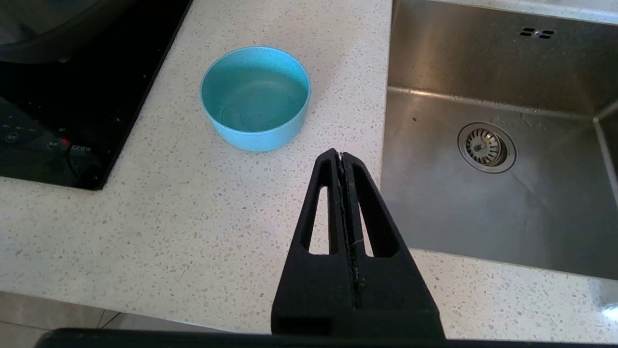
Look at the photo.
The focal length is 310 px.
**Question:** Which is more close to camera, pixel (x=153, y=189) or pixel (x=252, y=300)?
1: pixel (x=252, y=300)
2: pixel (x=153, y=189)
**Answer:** 1

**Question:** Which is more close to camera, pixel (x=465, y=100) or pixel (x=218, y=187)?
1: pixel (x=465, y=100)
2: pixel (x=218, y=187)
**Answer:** 2

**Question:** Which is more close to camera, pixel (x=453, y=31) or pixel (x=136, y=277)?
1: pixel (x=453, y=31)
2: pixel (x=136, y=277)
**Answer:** 2

